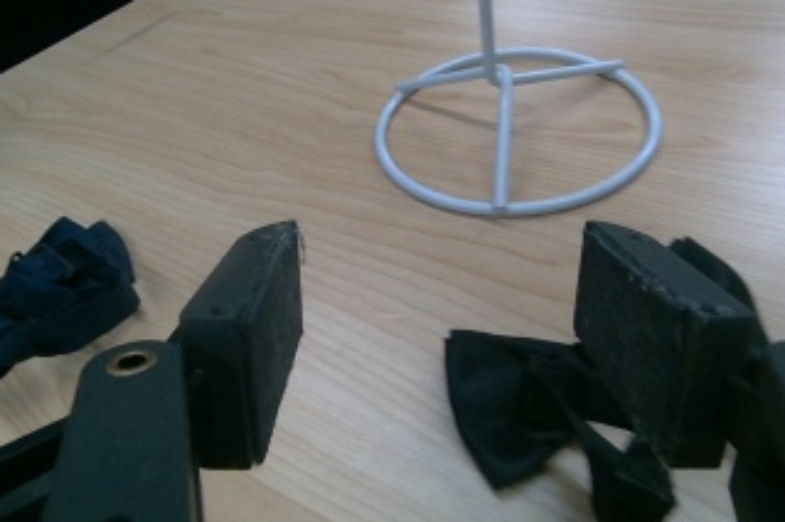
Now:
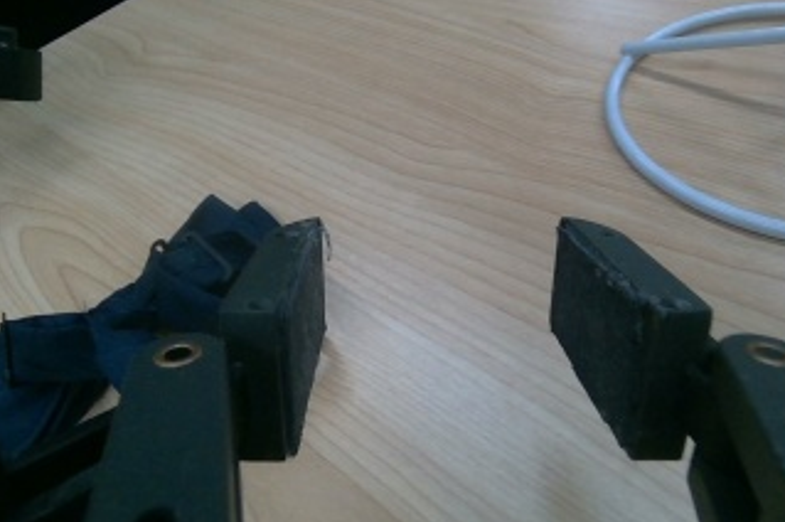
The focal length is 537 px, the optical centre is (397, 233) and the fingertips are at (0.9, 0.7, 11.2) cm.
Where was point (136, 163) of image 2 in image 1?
[11, 200]
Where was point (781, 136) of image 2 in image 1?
[490, 144]
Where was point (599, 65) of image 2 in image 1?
[381, 100]
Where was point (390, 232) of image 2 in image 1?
[204, 234]
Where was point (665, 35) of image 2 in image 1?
[429, 75]
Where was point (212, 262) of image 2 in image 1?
[58, 264]
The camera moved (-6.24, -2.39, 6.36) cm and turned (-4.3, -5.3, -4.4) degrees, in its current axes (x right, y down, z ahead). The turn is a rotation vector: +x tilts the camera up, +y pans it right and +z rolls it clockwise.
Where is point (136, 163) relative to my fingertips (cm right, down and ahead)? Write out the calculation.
In image 1: (11, 200)
Lens distortion: too large to triangulate
Depth ≈ 24.8 cm
Right of the camera = (x − centre x) × depth / focal length = (136 − 397) × 24.8 / 537 = -12.1 cm
Down from the camera = (y − centre y) × depth / focal length = (163 − 233) × 24.8 / 537 = -3.2 cm
Offset = (right, down, depth) − fingertips = (-12.1, -3.2, 24.8) − (0.9, 0.7, 11.2) = (-13.0, -3.9, 13.6) cm
Between the fingers? no
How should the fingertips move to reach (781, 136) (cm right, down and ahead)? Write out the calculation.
In image 1: (490, 144)
Lens distortion: small
Corrected for the turn = (490, 144) rotated by (4.3, 5.3, 4.4) degrees = (552, 109)
Parallax in x = 552 − 781 = -229 px
Pixels from centre = 552 − 397 = 155 px
Depth = (focal length × move right − pixels from centre × move ahead) / parallax = (537 × (-6.24) − 155 × 6.36) / (-229) = (-3350.88 − 985.8) / (-229) = -4336.68 / (-229) = 18.9 cm
Right of the camera = (x − centre x) × depth / focal length = (781 − 397) × 18.9 / 537 = 13.5 cm
Down from the camera = (y − centre y) × depth / focal length = (136 − 233) × 18.9 / 537 = -3.4 cm
Offset = (right, down, depth) − fingertips = (13.5, -3.4, 18.9) − (0.9, 0.7, 11.2) = (12.6, -4.1, 7.7) cm
Between the fingers? no
